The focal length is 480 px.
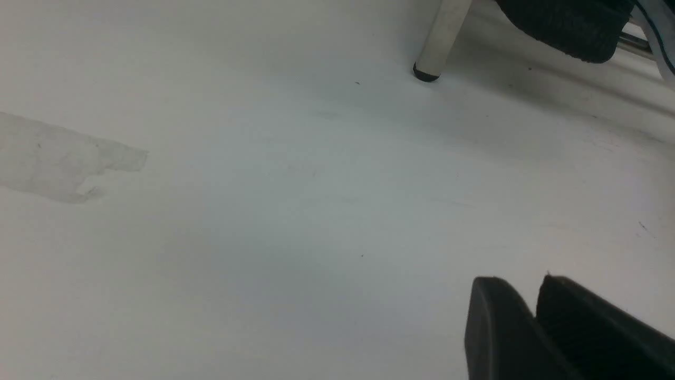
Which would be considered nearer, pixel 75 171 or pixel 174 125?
pixel 75 171

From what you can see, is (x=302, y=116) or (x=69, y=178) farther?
(x=302, y=116)

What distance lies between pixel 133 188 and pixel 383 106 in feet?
0.60

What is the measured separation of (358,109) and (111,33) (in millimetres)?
175

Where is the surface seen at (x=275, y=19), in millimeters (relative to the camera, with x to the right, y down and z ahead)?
(-53, -144, 391)

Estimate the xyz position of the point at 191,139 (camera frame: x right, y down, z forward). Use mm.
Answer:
(-86, -33, 275)

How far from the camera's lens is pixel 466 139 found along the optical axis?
34.8 centimetres

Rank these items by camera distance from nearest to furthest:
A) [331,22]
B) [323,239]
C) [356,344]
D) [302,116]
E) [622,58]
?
[356,344], [323,239], [302,116], [331,22], [622,58]

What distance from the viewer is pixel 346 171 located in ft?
0.96

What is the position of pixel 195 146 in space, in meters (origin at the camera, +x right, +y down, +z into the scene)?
(-0.083, -0.028, 0.272)

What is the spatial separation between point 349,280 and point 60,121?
0.582 ft

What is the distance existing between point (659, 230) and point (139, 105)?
1.155 feet

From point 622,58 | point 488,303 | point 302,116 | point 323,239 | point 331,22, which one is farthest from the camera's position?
point 622,58

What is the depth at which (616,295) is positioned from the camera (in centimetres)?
27.8

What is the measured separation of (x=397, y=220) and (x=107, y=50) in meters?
0.22

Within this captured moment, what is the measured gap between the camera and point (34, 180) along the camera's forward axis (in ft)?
0.75

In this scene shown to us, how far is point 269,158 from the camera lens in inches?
11.09

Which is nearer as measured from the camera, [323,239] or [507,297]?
[507,297]

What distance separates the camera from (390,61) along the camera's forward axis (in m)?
0.40

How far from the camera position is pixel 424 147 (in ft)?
1.08

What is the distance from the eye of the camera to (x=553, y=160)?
357mm

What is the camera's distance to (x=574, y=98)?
44.1 centimetres

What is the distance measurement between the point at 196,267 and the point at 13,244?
76mm
